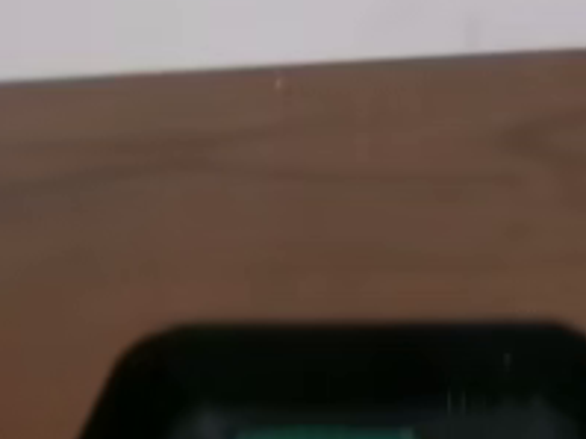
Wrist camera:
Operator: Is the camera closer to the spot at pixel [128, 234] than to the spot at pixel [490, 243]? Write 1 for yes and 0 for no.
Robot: 0
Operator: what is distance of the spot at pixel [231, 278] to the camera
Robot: around 48.1 cm
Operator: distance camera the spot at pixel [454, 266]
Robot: around 44.9 cm
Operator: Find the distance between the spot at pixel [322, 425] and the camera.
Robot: around 39.0 cm
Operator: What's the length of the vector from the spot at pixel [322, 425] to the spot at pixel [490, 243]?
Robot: around 12.8 cm
